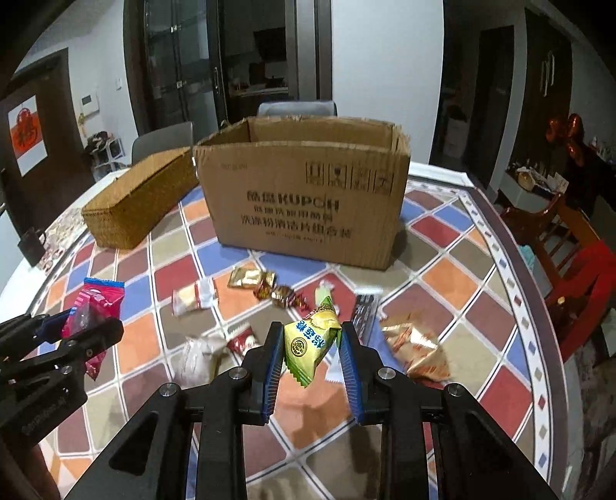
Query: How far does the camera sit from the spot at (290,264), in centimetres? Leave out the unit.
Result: 30.1
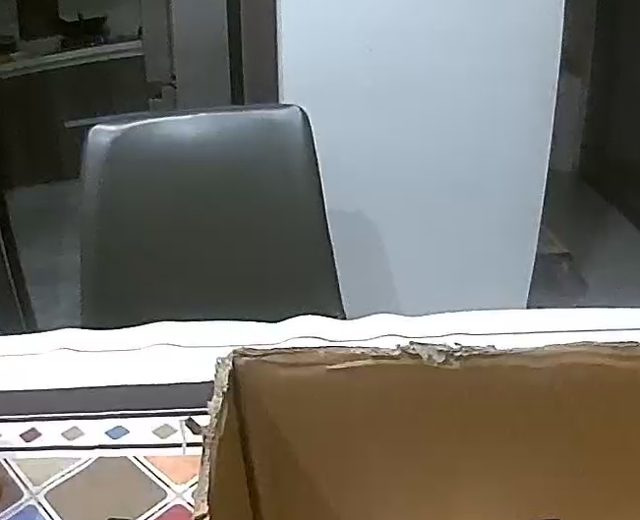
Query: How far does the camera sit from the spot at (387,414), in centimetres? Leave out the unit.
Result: 25.1
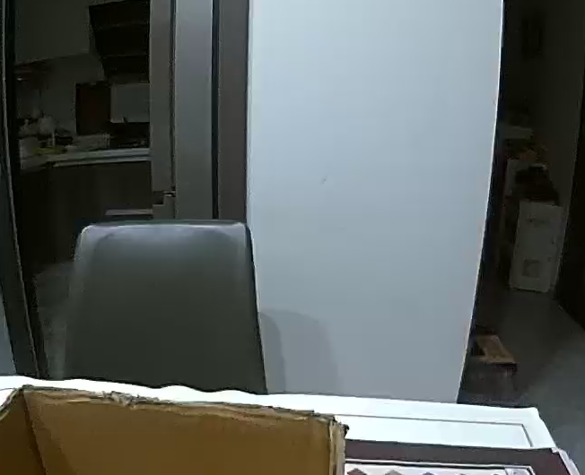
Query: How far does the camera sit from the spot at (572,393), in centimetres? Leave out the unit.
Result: 211.3
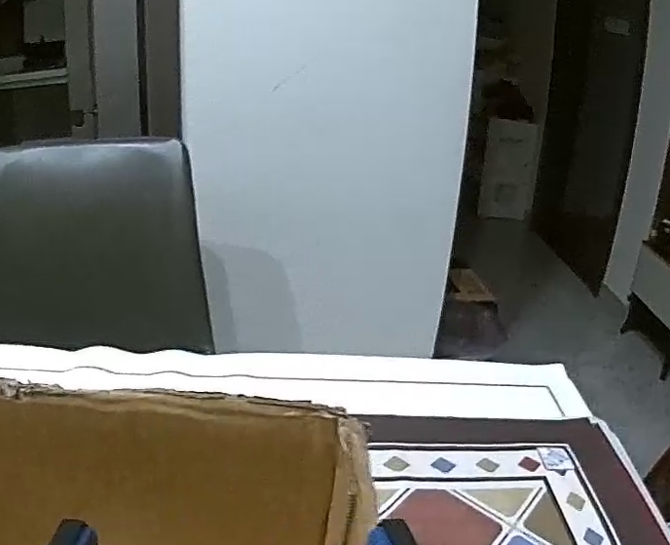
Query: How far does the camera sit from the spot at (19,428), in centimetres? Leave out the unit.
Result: 22.5
